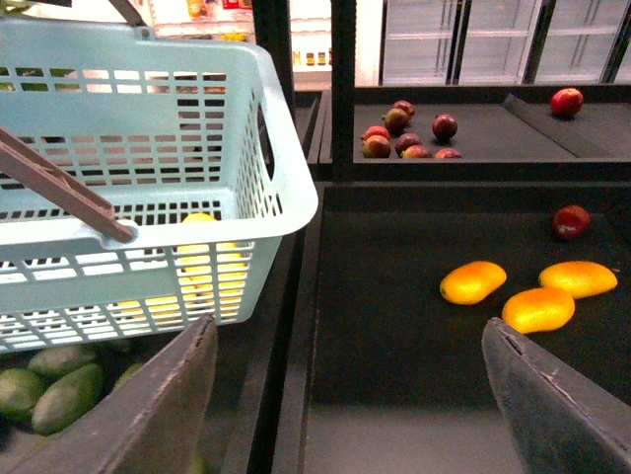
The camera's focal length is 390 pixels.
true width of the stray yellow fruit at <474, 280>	61 mm
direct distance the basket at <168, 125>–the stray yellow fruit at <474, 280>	504 mm
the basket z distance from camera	456 mm
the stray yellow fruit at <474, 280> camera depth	632 mm
